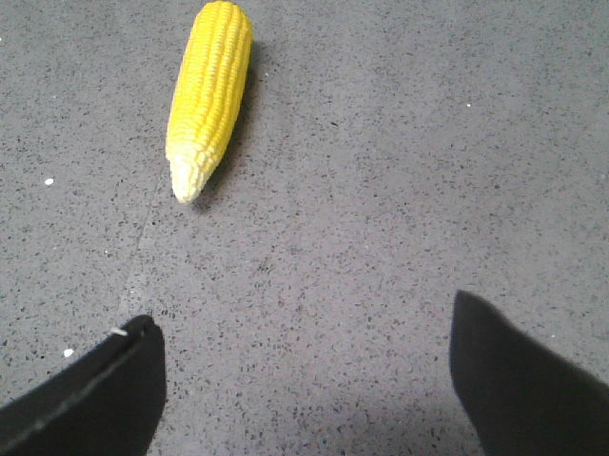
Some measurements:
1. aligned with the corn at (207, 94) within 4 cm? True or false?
False
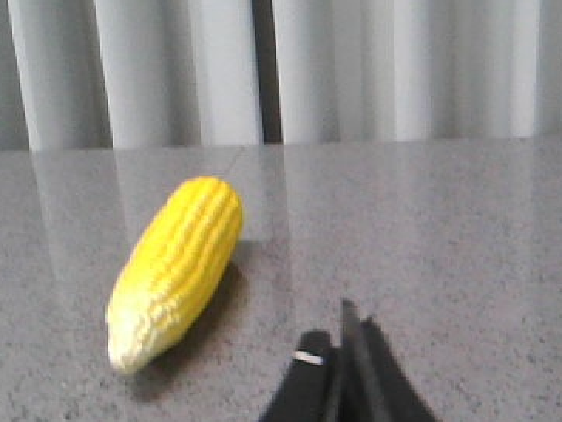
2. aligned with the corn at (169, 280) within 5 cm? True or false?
False
